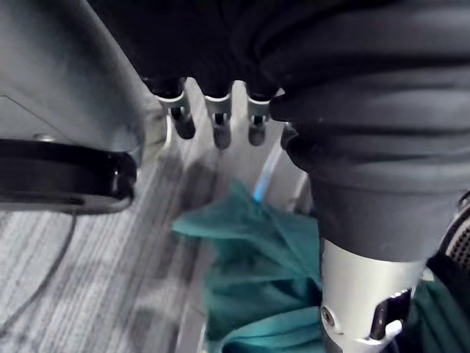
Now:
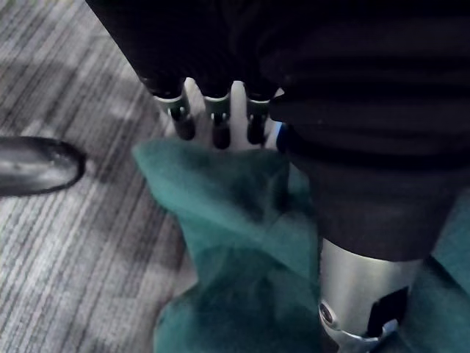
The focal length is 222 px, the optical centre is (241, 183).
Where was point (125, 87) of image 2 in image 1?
[158, 134]
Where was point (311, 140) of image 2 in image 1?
on the gripper
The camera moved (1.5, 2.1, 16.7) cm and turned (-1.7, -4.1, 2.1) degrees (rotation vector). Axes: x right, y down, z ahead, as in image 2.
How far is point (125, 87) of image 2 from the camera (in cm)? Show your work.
Same point in image 1: (158, 134)
Lens distortion: small
With the camera's turn undone = (158, 134) rotated by (1.7, 4.1, -2.1) degrees = (173, 131)
Shift in x = 173 - 125 = 48 px
Pixels from centre = 173 - 241 = -68 px
Depth = (focal length × move right - pixels from centre × move ahead) / shift = (222 × 1.5 - (-68) × 16.7) / 48 = (333 - (-1135.6)) / 48 = 1468.6 / 48 = 30.6 cm
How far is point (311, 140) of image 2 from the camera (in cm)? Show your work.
Same point in image 1: it moves with the camera, so can't triangulate
Estimated depth ≈ 6.5 cm
